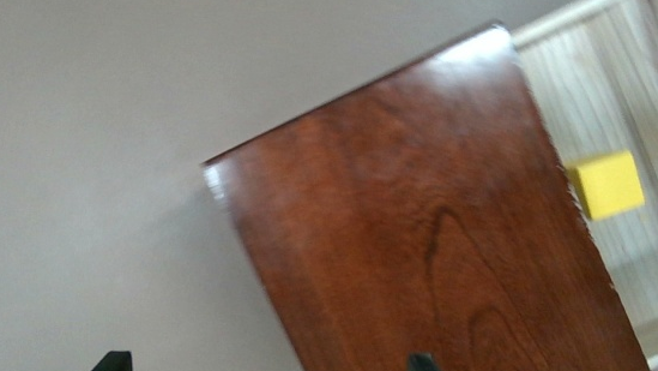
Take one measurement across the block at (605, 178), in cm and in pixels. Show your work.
True size ≈ 5.9 cm
Edge pixels: (598, 156), (617, 214)
Apparent size = √((617 − 598)² + (214 − 156)²) = 61 px
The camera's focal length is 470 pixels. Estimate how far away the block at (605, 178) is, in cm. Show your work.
Depth = focal length × true size ÷ apparent size = 470 × 5.9 ÷ 61 = 45.5 cm
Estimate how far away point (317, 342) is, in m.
0.385
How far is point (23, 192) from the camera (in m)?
0.602
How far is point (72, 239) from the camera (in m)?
0.606
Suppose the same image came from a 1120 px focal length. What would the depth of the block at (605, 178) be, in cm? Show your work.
Depth = focal length × true size ÷ apparent size = 1120 × 5.9 ÷ 61 = 108.3 cm
